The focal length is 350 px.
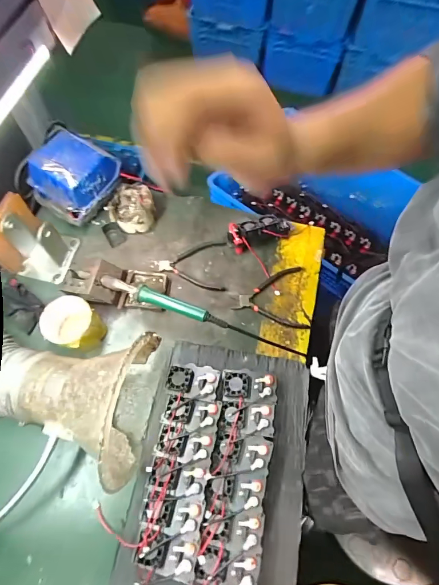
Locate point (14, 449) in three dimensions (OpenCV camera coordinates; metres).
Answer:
(-0.333, 0.256, 0.567)

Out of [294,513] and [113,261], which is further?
[113,261]

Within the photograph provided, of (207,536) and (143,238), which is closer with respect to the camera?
(207,536)

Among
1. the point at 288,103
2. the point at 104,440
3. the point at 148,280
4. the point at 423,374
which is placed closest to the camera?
the point at 423,374

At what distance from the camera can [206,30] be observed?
1.643 m

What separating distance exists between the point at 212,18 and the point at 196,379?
172.4 centimetres

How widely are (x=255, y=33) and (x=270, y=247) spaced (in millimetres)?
1488

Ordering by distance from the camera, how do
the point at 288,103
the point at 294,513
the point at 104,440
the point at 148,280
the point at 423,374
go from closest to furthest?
the point at 423,374 < the point at 104,440 < the point at 294,513 < the point at 148,280 < the point at 288,103

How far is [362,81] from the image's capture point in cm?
167.8

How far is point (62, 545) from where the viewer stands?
1.656 feet

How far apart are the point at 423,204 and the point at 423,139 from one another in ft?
0.227

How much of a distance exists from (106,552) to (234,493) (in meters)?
0.200

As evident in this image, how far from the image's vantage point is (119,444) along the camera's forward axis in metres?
0.537

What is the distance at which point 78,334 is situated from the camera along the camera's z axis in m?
0.564

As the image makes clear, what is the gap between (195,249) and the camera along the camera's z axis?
2.320 feet

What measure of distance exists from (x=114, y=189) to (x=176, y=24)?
1.951 meters

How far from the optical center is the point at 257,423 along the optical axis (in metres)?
0.556

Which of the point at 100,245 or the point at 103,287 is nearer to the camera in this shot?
the point at 103,287

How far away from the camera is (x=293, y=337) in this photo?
644 millimetres

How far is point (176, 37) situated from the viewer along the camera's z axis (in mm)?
2255

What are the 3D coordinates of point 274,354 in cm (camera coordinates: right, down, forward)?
(10.0, 11.2, 63.0)

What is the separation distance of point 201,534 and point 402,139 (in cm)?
55.1

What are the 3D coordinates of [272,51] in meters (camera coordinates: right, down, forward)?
(0.252, -1.151, 1.660)
